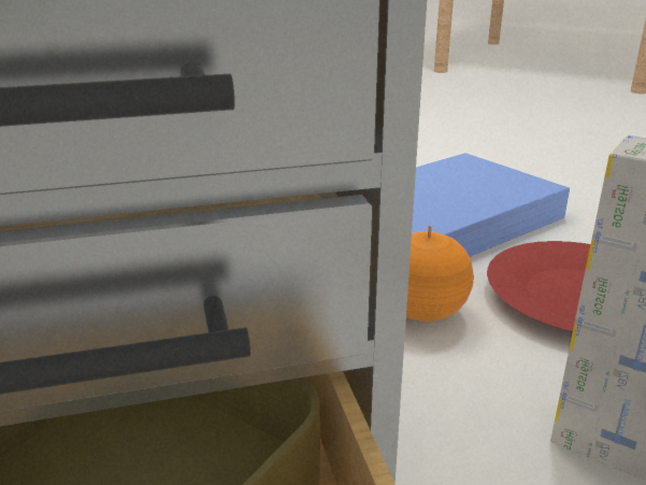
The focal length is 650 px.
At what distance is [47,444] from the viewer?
369 millimetres

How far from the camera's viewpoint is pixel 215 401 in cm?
39.5

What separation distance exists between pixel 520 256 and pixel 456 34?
1344 millimetres

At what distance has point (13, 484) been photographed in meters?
0.343

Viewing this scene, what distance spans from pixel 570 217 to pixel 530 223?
0.068m

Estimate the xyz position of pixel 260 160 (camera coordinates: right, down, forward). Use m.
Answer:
(-0.024, -0.031, 0.245)

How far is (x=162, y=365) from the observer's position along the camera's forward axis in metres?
0.231

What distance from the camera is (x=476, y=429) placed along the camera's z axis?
0.412m

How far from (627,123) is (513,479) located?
808 mm

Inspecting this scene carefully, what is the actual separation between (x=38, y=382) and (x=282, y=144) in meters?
0.120

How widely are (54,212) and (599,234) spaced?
261mm

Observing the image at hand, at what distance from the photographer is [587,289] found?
1.151ft

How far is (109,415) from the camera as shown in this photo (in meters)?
0.391

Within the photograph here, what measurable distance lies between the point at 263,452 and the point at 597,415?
0.630ft

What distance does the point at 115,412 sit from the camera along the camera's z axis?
1.291ft

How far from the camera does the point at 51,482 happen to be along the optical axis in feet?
1.129

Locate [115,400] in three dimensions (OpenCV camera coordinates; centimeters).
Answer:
(-9.3, 7.1, 28.9)

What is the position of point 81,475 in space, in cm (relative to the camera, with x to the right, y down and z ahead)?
(-13.1, 12.6, 34.8)
